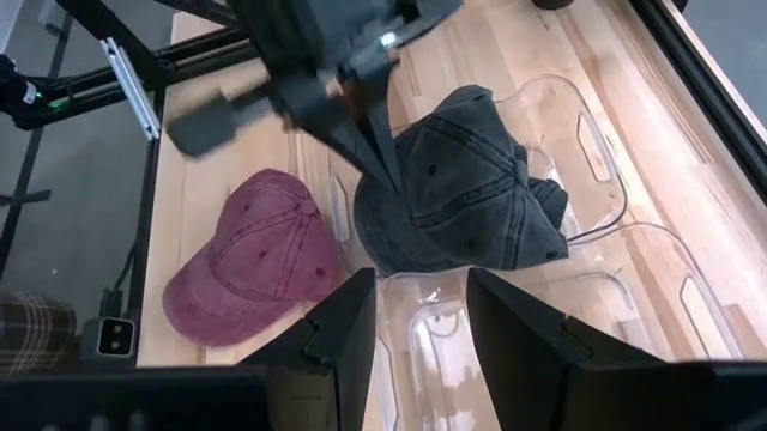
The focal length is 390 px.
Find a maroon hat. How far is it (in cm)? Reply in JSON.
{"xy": [261, 268], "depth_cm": 40.7}
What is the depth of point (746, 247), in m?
0.383
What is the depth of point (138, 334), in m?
0.490
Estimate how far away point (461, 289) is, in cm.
42.9
